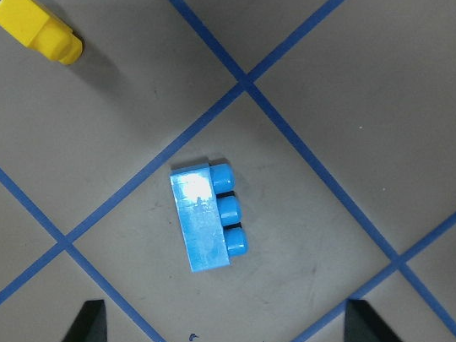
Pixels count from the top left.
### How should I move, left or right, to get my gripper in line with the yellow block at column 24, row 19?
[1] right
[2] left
[2]

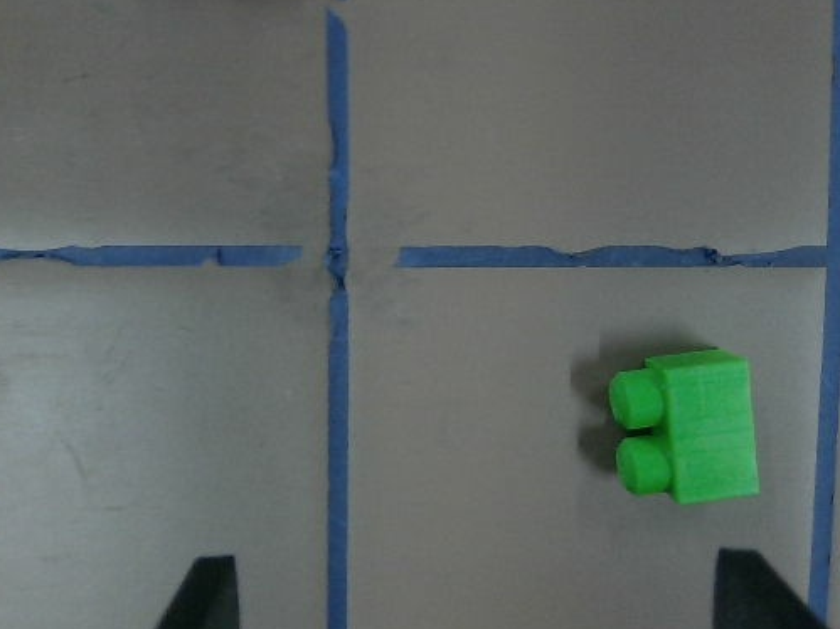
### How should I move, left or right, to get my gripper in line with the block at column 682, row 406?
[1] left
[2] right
[2]

